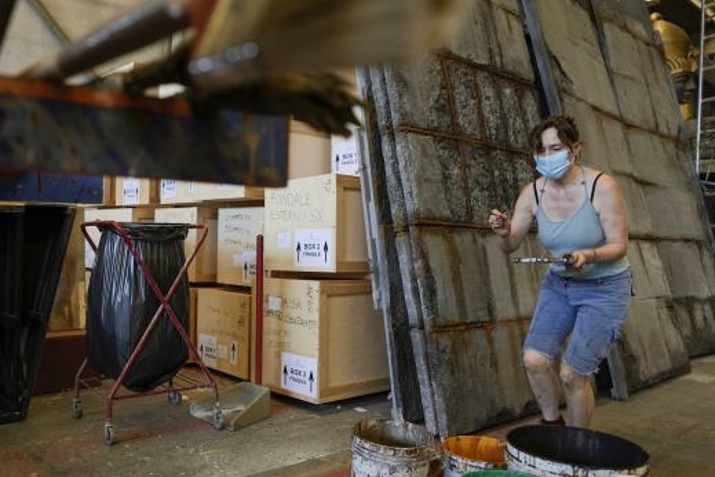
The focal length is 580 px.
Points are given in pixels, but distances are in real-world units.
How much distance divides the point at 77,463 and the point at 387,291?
6.41 ft

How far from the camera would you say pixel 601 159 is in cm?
546

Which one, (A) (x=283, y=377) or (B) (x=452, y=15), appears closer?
(B) (x=452, y=15)

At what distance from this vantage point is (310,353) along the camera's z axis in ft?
12.7

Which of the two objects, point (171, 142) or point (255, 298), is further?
point (255, 298)

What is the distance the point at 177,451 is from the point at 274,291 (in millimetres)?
1401

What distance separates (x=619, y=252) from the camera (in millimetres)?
3031

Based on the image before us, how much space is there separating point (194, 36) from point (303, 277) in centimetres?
342

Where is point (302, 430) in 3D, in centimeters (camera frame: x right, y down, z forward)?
(-35, 119, 353)

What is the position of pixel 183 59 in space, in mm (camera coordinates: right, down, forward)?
(-267, -271, 865)

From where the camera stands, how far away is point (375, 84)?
375 centimetres

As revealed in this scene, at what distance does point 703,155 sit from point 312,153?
7.78 metres

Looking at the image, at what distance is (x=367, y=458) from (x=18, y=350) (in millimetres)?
2350

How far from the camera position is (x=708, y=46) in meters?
10.5

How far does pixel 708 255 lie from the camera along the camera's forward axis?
23.5ft

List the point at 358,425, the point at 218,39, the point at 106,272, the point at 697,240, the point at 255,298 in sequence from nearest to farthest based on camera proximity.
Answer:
the point at 218,39 → the point at 358,425 → the point at 106,272 → the point at 255,298 → the point at 697,240

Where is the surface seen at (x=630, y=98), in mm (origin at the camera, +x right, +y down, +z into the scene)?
(2630, -1375, 6467)

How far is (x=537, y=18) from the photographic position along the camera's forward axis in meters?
5.01

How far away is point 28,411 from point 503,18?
4.38 metres

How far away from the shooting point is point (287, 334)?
13.3 ft

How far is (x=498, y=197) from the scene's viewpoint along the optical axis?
4255 mm

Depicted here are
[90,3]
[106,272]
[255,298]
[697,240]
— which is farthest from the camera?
[697,240]

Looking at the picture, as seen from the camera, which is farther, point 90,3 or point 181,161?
point 90,3
